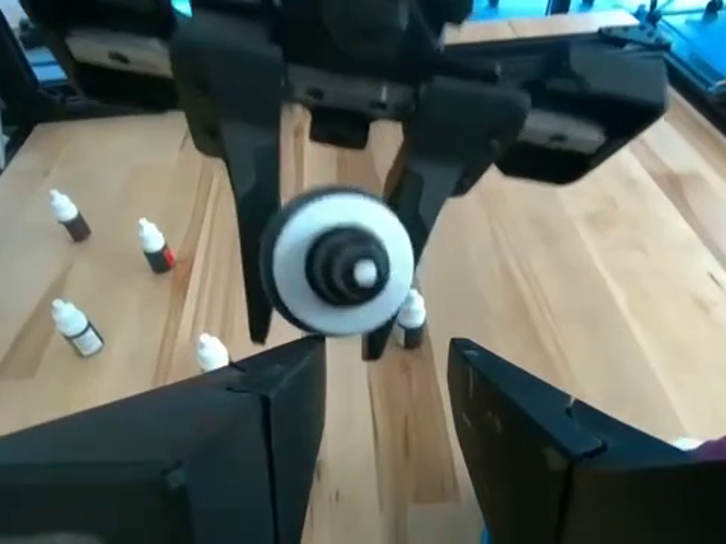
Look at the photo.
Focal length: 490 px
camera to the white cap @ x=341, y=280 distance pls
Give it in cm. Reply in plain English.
The camera is 8.9 cm from the white cap @ x=341, y=280.

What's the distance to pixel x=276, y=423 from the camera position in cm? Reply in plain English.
Looks like 6.7 cm.

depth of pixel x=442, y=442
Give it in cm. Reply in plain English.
That's 28.3 cm.

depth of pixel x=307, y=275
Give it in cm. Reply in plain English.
Around 9.2 cm.

